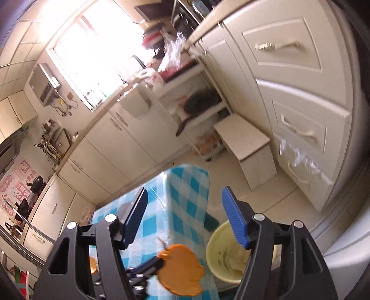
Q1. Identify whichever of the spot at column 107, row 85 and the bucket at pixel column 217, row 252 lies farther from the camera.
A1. the spot at column 107, row 85

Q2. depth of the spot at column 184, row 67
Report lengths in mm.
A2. 690 mm

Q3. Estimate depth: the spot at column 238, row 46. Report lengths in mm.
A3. 313 mm

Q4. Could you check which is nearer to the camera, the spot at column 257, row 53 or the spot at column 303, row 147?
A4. the spot at column 257, row 53

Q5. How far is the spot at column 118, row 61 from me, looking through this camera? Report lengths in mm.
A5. 1228 mm

